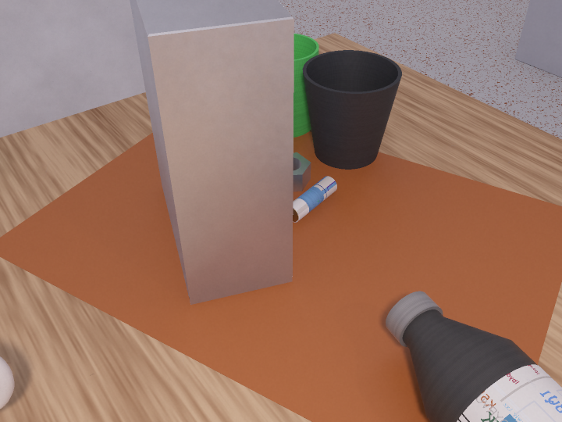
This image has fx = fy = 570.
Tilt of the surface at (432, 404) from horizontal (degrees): 81
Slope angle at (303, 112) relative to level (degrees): 88
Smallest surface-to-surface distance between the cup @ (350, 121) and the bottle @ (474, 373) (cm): 17.2
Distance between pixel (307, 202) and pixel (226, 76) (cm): 17.1
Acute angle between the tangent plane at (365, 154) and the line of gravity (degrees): 9
